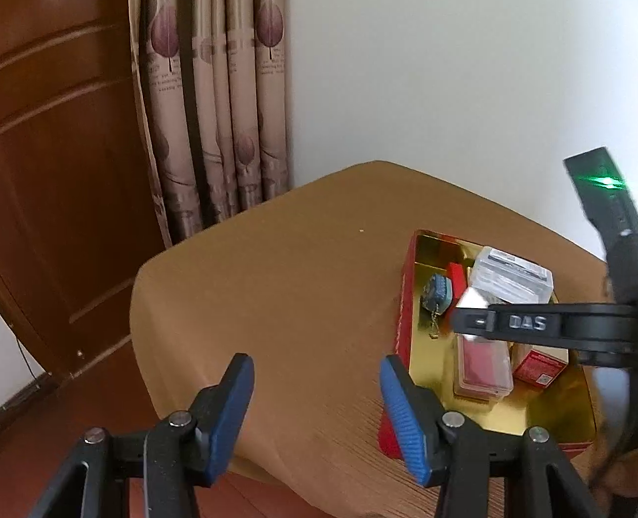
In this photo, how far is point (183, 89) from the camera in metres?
0.613

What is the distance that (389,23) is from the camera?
51.4 centimetres

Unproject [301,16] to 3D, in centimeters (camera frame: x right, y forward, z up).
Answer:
(-4.6, 63.5, 66.4)

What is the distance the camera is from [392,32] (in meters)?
0.523

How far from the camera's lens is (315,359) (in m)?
0.253

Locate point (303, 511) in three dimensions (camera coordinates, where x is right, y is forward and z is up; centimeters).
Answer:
(-3.6, 54.2, -60.2)

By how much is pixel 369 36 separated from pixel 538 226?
55.4cm

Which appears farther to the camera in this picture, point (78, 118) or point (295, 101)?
point (295, 101)

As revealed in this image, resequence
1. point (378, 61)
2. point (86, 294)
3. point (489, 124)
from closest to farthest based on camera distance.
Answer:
point (489, 124) → point (378, 61) → point (86, 294)

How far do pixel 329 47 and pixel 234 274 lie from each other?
647 mm

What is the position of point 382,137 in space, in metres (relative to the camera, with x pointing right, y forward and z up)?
(0.153, 0.683, 0.295)

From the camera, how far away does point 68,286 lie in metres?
0.657

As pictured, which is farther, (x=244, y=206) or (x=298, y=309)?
(x=244, y=206)

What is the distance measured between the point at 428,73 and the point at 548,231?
406mm

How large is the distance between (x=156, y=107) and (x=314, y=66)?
418 mm

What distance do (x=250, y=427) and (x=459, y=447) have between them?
183 mm

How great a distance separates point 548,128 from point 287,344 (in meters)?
0.585

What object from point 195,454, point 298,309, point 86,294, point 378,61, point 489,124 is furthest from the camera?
point 86,294

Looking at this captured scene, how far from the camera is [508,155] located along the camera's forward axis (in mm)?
499

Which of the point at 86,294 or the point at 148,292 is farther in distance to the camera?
the point at 86,294

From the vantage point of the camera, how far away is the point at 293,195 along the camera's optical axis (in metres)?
0.502

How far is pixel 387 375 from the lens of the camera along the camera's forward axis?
109 millimetres

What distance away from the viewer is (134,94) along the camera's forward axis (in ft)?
1.942
